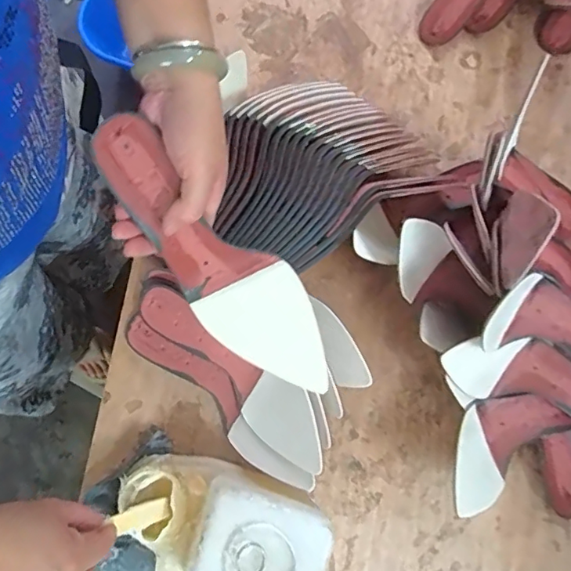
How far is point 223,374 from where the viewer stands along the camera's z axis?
1.926 feet

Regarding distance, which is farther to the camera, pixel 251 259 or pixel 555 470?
pixel 555 470

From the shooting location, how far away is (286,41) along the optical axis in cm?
70.0

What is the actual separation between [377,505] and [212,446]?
0.642ft

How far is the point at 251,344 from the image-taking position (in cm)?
42.9

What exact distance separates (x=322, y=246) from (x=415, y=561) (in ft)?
1.182

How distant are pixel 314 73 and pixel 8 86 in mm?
526

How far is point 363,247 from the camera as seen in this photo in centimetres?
58.7

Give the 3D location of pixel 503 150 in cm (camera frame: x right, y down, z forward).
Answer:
(20.3, -13.2, 52.2)

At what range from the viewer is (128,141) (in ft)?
1.174

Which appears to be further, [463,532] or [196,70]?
[463,532]

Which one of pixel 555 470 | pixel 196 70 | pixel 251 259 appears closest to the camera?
pixel 196 70

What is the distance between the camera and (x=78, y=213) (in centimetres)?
67.5

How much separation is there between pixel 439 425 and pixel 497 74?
1.590 ft

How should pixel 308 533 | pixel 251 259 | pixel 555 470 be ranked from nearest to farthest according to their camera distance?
pixel 251 259 → pixel 308 533 → pixel 555 470

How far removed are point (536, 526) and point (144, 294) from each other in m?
0.515

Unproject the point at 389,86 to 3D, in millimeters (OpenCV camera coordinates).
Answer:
(137, -277, 719)

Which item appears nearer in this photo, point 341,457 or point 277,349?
point 277,349

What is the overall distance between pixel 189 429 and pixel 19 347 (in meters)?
0.276

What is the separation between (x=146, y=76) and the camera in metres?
0.348

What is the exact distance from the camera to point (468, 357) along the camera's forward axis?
1.832ft

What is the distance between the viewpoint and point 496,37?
0.764 m

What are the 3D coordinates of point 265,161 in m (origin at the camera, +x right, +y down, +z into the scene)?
(-0.027, -0.145, 0.587)
